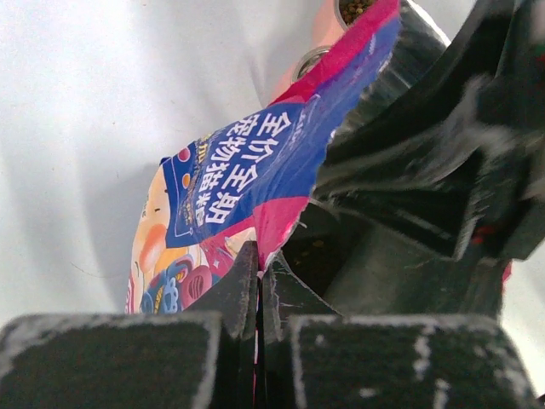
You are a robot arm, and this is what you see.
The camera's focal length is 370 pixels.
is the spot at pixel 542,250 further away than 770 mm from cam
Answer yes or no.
no
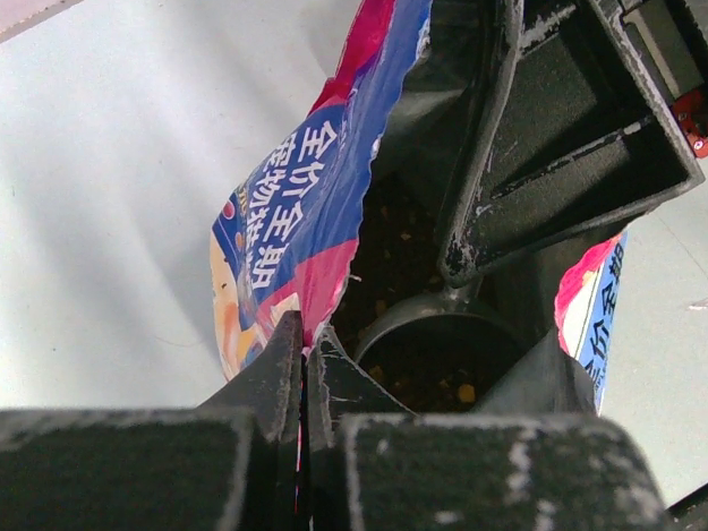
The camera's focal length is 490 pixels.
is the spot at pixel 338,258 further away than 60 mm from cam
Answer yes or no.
yes
